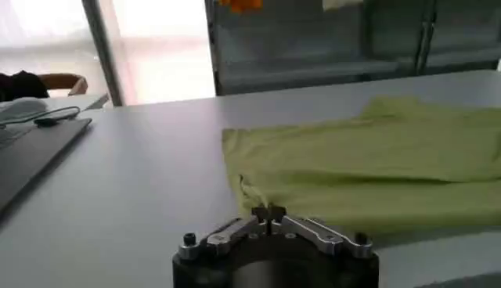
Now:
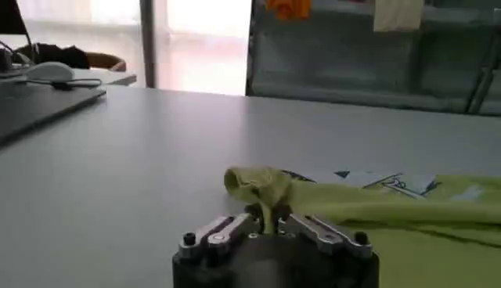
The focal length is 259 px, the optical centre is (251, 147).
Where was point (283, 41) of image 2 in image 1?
[241, 31]
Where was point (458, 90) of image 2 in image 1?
[406, 50]
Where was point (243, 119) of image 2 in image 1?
[226, 120]
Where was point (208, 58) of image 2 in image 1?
[169, 59]
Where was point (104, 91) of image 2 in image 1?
[90, 119]
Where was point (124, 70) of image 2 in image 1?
[86, 87]
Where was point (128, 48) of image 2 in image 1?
[85, 63]
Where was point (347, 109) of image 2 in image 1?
[313, 92]
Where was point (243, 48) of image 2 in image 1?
[202, 44]
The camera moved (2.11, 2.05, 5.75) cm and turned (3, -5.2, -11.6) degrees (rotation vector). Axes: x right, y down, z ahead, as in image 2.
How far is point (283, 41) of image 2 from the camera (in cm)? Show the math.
Match in image 1: (241, 31)
Lens distortion: small
With the camera's turn undone = (241, 31) rotated by (-3, 5.2, 11.6) degrees = (286, 49)
Parallax in y = 49 - 41 = 8 px, too small to triangulate
Depth by eye ≈ 143.7 cm
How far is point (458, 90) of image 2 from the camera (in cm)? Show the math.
Match in image 1: (406, 50)
Lens distortion: small
With the camera's turn undone = (406, 50) rotated by (-3, 5.2, 11.6) degrees = (453, 96)
Parallax in y = 96 - 90 = 6 px, too small to triangulate
Depth by eye ≈ 119.7 cm
